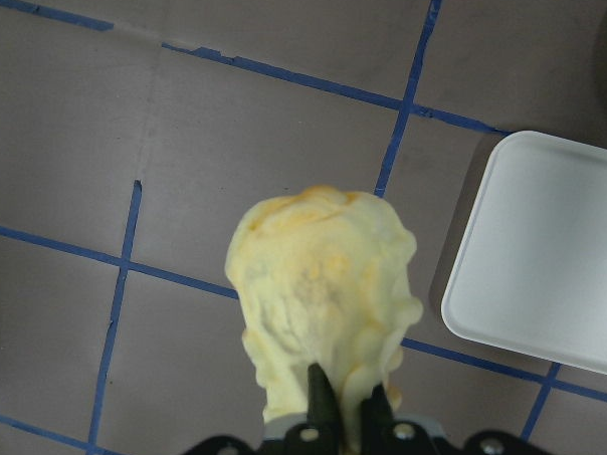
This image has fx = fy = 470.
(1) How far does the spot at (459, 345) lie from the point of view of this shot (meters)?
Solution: 0.506 m.
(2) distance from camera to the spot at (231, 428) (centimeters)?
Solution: Maybe 55.5 cm.
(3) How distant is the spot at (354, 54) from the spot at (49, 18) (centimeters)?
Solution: I'd say 30.8 cm.
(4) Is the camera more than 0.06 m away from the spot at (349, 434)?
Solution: Yes
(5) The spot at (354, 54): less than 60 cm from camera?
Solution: Yes
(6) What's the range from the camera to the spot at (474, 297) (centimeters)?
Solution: 49.0 cm, roughly.
